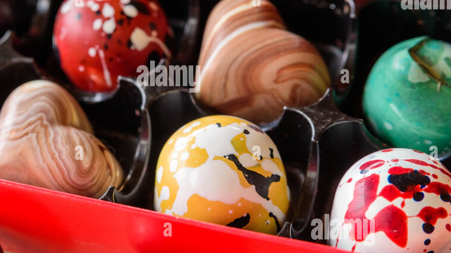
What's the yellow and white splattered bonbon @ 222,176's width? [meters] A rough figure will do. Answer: Best guess: 0.03 m.
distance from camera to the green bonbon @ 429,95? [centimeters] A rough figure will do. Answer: Looks like 23 cm.
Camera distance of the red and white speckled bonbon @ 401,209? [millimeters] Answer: Its depth is about 210 mm.
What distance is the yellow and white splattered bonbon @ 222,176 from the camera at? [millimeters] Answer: Approximately 219 mm.
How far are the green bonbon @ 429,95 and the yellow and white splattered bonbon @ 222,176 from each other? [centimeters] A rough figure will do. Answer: The distance is about 5 cm.
